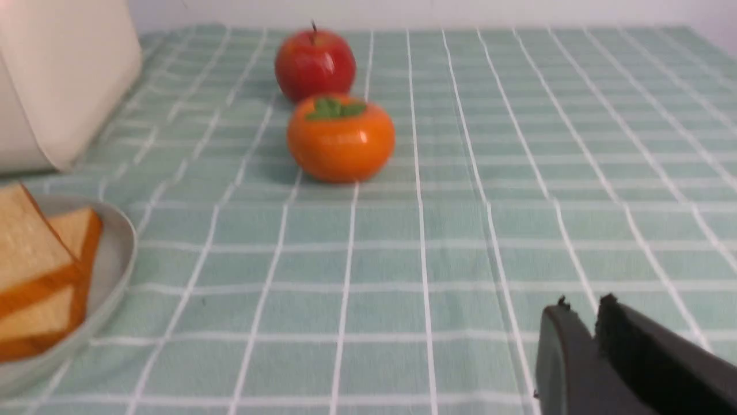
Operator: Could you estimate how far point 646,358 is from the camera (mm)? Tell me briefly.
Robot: The depth is 89 millimetres.
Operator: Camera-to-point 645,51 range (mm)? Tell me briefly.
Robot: 608 millimetres or so.
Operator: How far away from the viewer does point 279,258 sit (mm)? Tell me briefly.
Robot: Around 338 millimetres.
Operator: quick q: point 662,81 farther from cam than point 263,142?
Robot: yes
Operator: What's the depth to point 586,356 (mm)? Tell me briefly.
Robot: Estimated at 91 millimetres.
